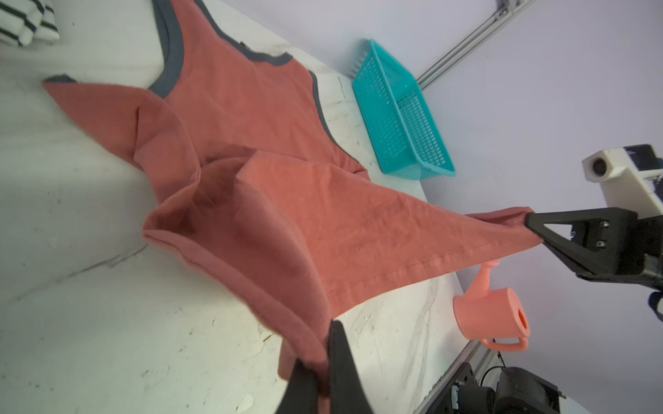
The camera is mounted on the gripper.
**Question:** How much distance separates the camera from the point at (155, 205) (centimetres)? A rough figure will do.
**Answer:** The depth is 23 centimetres.

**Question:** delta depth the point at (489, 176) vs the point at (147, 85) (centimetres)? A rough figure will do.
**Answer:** The point at (489, 176) is 41 centimetres farther back.

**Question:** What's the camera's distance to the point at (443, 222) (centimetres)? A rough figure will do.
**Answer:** The point at (443, 222) sits about 27 centimetres away.

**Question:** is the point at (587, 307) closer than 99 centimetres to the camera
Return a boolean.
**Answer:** true

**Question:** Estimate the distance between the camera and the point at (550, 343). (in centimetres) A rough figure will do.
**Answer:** 60 centimetres or so.

